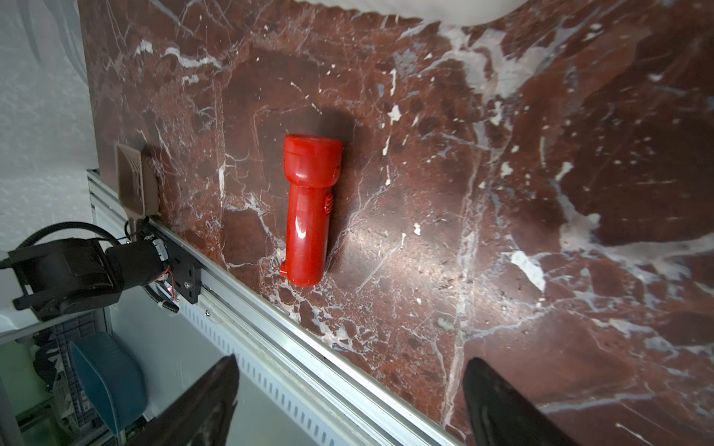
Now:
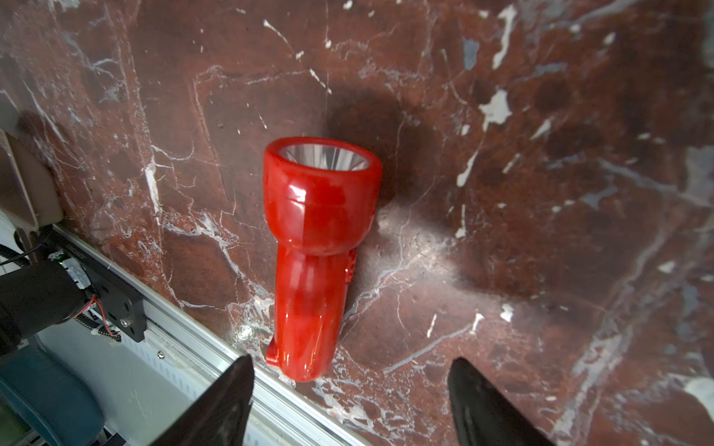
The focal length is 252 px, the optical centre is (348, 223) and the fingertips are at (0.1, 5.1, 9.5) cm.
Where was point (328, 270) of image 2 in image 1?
[316, 197]
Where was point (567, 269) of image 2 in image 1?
[440, 195]
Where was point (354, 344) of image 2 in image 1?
[337, 272]
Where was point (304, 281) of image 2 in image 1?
[302, 205]
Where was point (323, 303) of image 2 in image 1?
[313, 220]
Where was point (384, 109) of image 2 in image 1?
[346, 119]
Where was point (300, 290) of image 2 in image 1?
[300, 212]
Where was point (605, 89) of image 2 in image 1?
[436, 100]
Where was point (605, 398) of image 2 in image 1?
[477, 279]
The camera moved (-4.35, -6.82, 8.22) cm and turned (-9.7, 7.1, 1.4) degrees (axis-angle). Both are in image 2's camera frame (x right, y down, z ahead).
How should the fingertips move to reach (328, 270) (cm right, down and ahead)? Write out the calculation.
Match in image 1: (316, 197)
Lens distortion: small
Without the rotation = (316, 197) rotated by (9.7, -7.1, -1.4) degrees = (281, 153)
Shift in y = 153 − 270 = -117 px
Pixels from centre = 153 − 223 = -70 px
Depth = (focal length × move down − pixels from centre × move ahead) / shift = (252 × (-6.82) − (-70) × 8.22) / (-117) = (-1718.64 − (-575.4)) / (-117) = -1143.24 / (-117) = 9.8 cm
Right of the camera = (x − centre x) × depth / focal length = (328 − 348) × 9.8 / 252 = -0.8 cm
Down from the camera = (y − centre y) × depth / focal length = (270 − 223) × 9.8 / 252 = 1.8 cm
From the fingertips = (right, down, depth) − fingertips = (-0.8, 1.8, 9.8) − (0.1, 5.1, 9.5) = (-0.9, -3.3, 0.3) cm
Between the fingers? no
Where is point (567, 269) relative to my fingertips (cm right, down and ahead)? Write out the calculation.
Match in image 1: (440, 195)
Lens distortion: small
Without the rotation = (440, 195) rotated by (9.7, -7.1, -1.4) degrees = (407, 150)
Shift in x = 407 − 567 = -160 px
Pixels from centre = 407 − 348 = 59 px
Depth = (focal length × move right − pixels from centre × move ahead) / shift = (252 × (-4.35) − 59 × 8.22) / (-160) = (-1096.2 − 484.98) / (-160) = -1581.18 / (-160) = 9.9 cm
Right of the camera ≈ 8.7 cm
Down from the camera ≈ 1.7 cm
From the fingertips = (right, down, depth) − fingertips = (8.7, 1.7, 9.9) − (0.1, 5.1, 9.5) = (8.6, -3.4, 0.4) cm
Between the fingers? no
